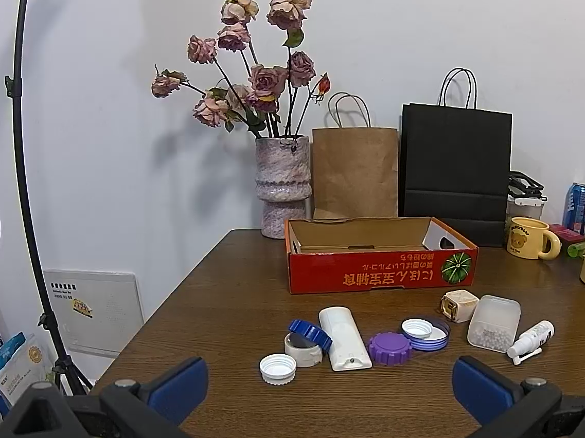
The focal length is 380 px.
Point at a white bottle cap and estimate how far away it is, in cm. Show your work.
Position in the image: (277, 368)
Endpoints: (260, 369), (296, 369)
Apparent size = 296 - 260 = 36 px
Real size: about 4.0 cm
Depth = focal length * real size / apparent size = 380 * 4.0 / 36 = 42.2 cm
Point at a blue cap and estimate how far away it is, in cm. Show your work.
Position in the image: (306, 329)
Endpoints: (291, 321), (331, 344)
Apparent size = sqrt((331 - 291)^2 + (344 - 321)^2) = 46 px
Real size: about 5.5 cm
Depth = focal length * real size / apparent size = 380 * 5.5 / 46 = 45.4 cm
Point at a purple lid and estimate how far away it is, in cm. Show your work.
Position in the image: (386, 347)
Endpoints: (368, 348), (411, 348)
Apparent size = 411 - 368 = 43 px
Real size: about 5.2 cm
Depth = focal length * real size / apparent size = 380 * 5.2 / 43 = 46.0 cm
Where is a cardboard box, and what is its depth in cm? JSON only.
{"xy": [406, 252], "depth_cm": 61.8}
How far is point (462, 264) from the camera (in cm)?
64.1
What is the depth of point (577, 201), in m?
0.89
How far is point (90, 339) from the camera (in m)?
1.18
